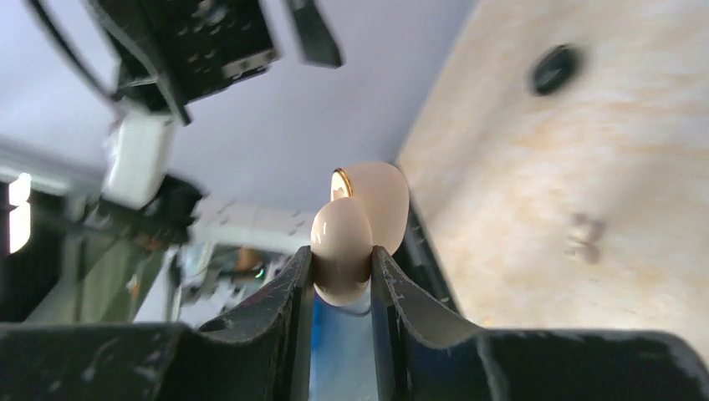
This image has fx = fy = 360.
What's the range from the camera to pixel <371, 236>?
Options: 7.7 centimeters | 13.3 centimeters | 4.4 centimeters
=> 13.3 centimeters
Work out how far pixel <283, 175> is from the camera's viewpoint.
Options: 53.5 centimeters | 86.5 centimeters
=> 86.5 centimeters
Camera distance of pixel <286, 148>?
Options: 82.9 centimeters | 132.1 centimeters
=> 82.9 centimeters
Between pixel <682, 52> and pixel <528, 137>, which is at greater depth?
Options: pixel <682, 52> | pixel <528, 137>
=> pixel <528, 137>
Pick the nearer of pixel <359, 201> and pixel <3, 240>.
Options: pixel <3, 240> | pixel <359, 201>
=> pixel <359, 201>
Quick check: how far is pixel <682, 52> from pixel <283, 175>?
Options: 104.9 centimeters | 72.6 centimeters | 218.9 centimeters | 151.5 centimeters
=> 72.6 centimeters
